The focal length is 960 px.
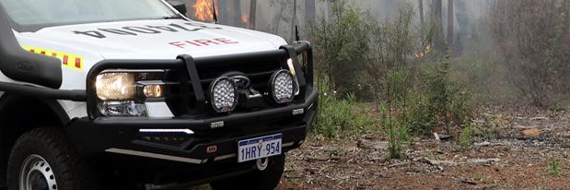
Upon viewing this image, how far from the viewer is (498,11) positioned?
1570 cm

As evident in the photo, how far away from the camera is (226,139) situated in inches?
220

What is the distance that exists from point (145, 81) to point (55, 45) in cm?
65

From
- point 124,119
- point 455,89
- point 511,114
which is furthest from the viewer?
point 511,114

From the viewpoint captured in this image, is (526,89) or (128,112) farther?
(526,89)

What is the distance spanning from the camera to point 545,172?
8192 mm

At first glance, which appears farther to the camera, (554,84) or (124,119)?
(554,84)

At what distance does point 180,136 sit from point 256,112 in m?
0.55

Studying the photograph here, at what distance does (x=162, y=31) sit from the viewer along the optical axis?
244 inches

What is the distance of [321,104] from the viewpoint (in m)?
11.6

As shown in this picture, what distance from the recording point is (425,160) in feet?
28.6

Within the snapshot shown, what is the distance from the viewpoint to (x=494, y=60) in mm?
15926

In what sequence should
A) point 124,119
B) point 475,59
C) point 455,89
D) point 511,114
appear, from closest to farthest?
point 124,119 < point 455,89 < point 511,114 < point 475,59

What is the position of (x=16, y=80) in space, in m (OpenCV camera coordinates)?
(-1.60, -0.09, 5.83)

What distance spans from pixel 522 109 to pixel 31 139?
32.8ft

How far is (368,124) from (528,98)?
180 inches

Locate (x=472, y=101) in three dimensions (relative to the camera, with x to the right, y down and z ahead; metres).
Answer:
(2.68, 0.10, 13.60)

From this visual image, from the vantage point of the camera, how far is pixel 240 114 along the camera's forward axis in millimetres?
5661

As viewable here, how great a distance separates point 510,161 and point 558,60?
6.70 meters

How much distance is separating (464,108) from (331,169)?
10.7ft

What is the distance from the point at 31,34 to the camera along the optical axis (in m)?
5.99

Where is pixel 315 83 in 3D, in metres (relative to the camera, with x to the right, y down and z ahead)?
(0.47, -0.18, 14.70)

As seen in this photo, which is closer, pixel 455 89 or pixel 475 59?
pixel 455 89
